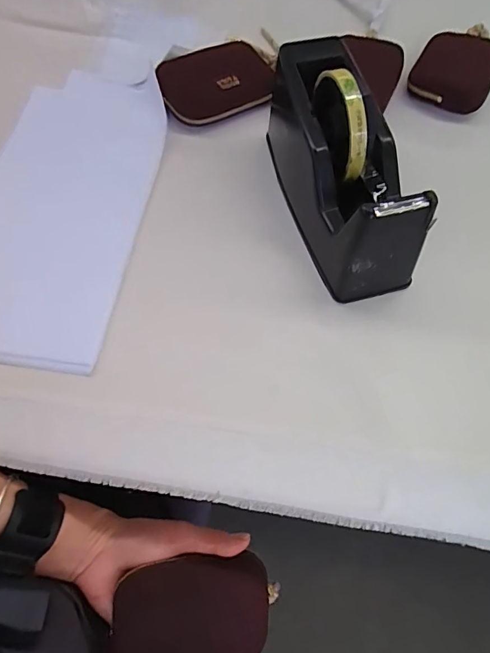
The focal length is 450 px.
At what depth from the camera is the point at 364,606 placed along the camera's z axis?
0.934m

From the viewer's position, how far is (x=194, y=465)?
0.303m

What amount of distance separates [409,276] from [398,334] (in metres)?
0.049

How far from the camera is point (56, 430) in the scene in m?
0.316

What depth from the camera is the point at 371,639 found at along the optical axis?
2.951ft

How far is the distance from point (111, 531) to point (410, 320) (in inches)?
11.34

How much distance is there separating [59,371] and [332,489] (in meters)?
0.214

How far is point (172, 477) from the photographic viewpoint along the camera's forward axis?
301 mm

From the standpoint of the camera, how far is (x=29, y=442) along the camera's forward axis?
0.314 metres

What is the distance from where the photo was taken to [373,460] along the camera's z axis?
0.997 ft

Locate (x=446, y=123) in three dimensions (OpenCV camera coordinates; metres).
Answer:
(0.210, -0.210, 0.456)

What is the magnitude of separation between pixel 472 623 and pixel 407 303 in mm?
895

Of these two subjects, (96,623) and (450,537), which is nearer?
(450,537)

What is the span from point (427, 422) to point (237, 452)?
0.141 metres

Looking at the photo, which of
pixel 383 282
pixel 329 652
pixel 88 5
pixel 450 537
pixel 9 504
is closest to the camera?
pixel 450 537

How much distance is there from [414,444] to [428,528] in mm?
56

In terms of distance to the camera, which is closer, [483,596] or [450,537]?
[450,537]

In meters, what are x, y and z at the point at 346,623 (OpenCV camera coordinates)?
(0.218, 0.638, 0.916)

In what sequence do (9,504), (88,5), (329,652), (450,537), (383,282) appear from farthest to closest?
(329,652)
(88,5)
(383,282)
(9,504)
(450,537)

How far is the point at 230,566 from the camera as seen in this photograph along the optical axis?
34.5 cm

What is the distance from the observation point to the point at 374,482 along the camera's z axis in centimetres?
29.5

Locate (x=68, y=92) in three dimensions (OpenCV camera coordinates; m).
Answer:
(-0.176, -0.235, 0.476)

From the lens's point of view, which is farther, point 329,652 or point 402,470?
point 329,652
